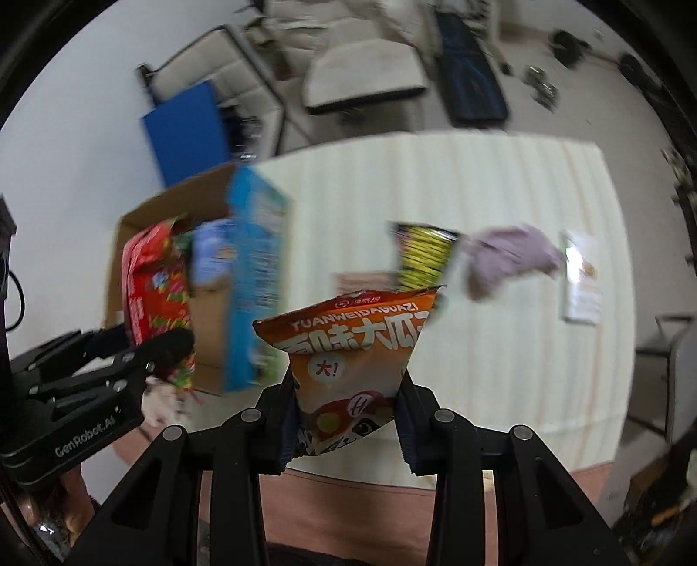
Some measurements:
1. Give the depth of the spot at <499, 386> relative to the camera. Measure in mm. Answer in JSON.
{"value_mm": 261}
2. Is it more than 700 mm from the camera to the cream striped table at <501, 183>? Answer in JSON.
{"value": false}
3. What depth would a depth sensor at the camera report for the spot at <407, 268>? Measure in mm. Answer in JSON.
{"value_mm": 278}
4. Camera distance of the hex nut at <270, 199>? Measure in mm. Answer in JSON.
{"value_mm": null}
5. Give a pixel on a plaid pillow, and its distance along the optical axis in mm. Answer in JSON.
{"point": null, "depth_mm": null}
6. orange seed packet visible? Answer in JSON.
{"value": true}
